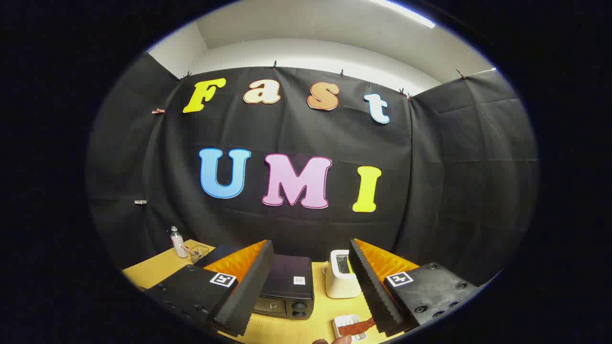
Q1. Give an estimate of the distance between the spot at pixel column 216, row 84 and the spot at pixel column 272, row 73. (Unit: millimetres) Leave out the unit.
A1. 408

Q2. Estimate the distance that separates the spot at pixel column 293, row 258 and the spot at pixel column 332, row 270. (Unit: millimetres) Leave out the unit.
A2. 135

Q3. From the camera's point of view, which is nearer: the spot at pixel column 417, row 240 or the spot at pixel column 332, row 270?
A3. spot at pixel column 332, row 270

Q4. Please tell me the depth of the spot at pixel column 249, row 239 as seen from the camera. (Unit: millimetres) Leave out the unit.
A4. 762

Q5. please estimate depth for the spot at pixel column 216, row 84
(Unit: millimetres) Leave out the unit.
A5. 750

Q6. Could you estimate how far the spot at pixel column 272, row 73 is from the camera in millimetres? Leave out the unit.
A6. 820

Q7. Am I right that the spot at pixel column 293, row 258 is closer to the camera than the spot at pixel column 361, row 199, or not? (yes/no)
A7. Yes.

